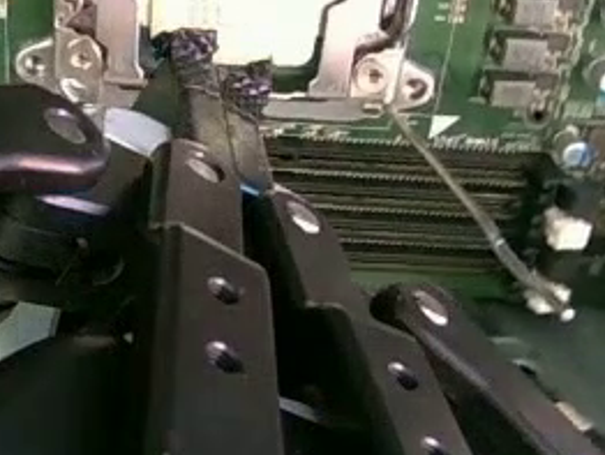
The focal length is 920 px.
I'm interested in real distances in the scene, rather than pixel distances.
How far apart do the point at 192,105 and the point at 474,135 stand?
116 millimetres

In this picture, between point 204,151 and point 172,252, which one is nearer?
point 172,252

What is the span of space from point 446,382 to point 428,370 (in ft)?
0.036

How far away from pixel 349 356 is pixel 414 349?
0.011m

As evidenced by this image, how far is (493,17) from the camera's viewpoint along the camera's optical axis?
0.739 feet

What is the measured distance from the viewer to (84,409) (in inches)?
3.08

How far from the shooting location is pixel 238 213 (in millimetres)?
117

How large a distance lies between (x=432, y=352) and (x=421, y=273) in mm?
149

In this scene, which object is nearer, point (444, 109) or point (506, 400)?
point (506, 400)

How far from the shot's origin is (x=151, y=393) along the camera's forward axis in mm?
75

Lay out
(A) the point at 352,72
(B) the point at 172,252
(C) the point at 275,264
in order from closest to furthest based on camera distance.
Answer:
(B) the point at 172,252 → (C) the point at 275,264 → (A) the point at 352,72

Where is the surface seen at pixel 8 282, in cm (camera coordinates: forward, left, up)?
(10.5, 3.4, -0.7)

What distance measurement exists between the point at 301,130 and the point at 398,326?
12.5cm

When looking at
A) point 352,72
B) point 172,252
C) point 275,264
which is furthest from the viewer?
point 352,72

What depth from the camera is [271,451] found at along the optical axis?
7.6cm

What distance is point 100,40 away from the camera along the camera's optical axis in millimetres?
209

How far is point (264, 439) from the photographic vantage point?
0.250 feet

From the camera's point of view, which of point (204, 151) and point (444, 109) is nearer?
point (204, 151)

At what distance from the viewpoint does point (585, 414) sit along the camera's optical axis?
241mm

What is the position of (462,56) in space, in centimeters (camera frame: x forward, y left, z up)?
(23.0, -3.8, 4.2)

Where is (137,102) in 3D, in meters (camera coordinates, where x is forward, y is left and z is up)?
(0.156, 0.028, 0.022)

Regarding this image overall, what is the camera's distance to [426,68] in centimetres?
23.0
